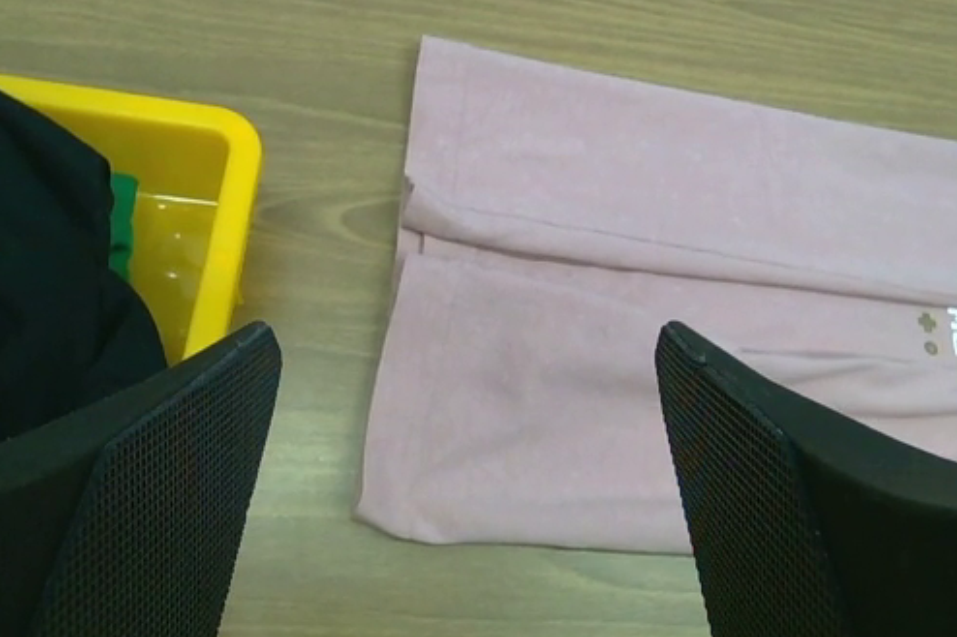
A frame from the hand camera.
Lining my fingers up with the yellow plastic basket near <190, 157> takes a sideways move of 12 cm left.
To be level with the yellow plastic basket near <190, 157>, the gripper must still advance 14 cm.
